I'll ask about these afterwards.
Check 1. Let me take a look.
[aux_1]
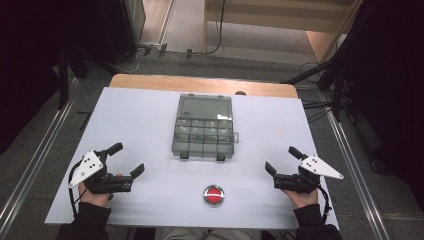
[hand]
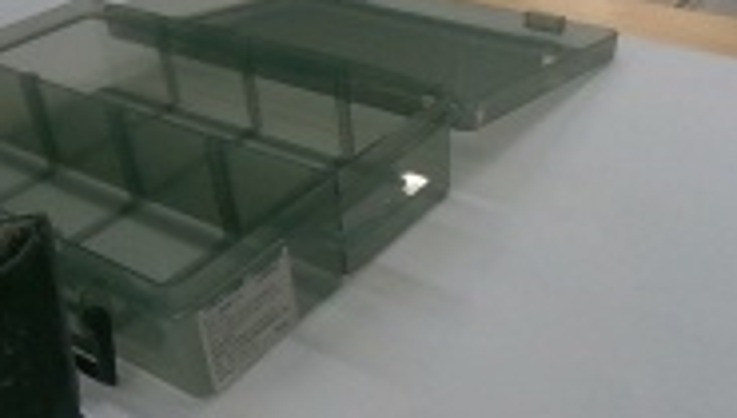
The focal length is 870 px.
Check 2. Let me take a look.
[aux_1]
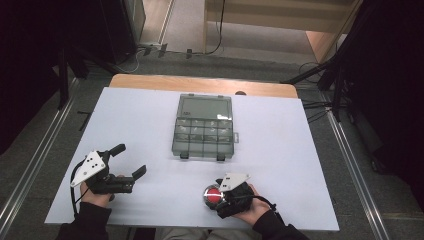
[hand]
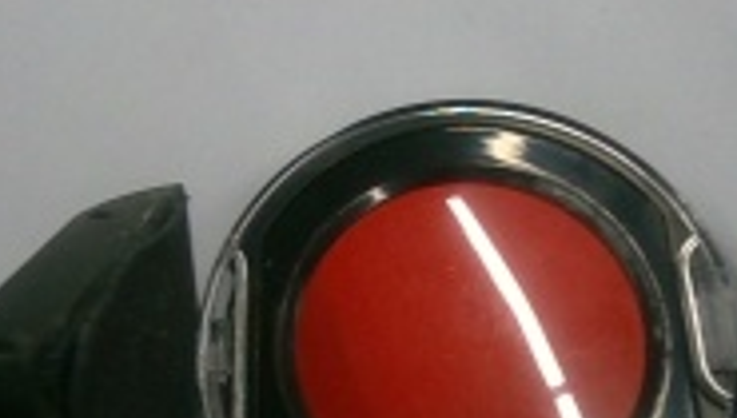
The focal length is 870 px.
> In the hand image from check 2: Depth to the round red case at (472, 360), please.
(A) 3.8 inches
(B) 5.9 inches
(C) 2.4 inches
A
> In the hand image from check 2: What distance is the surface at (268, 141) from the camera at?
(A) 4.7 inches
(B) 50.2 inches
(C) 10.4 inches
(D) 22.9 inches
A
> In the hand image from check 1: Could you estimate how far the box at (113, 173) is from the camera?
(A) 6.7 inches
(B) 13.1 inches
B
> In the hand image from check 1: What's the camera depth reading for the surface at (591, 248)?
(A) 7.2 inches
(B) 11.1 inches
B
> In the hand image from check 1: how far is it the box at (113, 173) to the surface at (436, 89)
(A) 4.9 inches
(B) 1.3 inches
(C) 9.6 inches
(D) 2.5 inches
A
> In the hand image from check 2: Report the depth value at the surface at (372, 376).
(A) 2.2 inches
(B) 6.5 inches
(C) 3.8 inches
C
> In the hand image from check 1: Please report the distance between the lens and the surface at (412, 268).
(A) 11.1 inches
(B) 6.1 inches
A
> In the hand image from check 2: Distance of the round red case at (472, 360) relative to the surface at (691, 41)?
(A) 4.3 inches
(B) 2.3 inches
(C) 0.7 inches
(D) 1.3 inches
B
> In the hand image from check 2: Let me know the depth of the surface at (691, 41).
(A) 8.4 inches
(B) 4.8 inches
B
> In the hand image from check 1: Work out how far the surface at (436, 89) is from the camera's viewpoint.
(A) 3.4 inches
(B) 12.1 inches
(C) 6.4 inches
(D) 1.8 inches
B
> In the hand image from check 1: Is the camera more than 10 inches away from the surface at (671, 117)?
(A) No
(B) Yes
B
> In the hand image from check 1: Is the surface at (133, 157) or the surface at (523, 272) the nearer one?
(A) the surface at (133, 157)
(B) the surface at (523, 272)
B
